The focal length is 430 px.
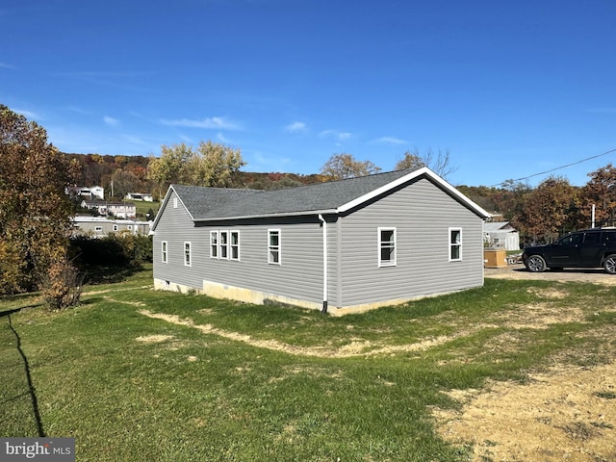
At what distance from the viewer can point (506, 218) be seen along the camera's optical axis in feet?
228

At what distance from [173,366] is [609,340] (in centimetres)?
827

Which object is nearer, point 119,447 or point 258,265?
point 119,447

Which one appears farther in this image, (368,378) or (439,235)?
(439,235)

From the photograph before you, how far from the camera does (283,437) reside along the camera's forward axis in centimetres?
464

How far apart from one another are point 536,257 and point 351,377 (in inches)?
654

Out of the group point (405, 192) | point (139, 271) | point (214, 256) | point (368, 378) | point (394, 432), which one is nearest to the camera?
point (394, 432)

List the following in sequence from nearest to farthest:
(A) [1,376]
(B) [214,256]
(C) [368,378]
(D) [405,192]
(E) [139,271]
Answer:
(C) [368,378] → (A) [1,376] → (D) [405,192] → (B) [214,256] → (E) [139,271]

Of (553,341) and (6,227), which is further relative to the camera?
(6,227)

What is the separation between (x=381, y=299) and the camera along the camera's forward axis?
1333cm

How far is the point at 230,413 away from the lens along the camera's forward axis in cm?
535

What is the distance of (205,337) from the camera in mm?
10578

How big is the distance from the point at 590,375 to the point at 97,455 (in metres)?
6.58

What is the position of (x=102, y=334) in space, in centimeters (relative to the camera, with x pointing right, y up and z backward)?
(-541, -273, -1121)

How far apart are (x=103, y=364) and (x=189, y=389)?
2689 mm

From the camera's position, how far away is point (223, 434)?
15.7ft

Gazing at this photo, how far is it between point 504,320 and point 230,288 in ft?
35.2

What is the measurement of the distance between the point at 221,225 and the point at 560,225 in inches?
1819

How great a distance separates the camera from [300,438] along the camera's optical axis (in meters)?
4.61

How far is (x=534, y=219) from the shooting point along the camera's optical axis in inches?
2045

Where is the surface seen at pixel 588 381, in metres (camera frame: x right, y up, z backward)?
(3.94, -2.12, -5.98)

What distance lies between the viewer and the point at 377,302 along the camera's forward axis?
1321 cm

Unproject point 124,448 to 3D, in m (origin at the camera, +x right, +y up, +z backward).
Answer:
(-1.98, -2.34, -4.59)
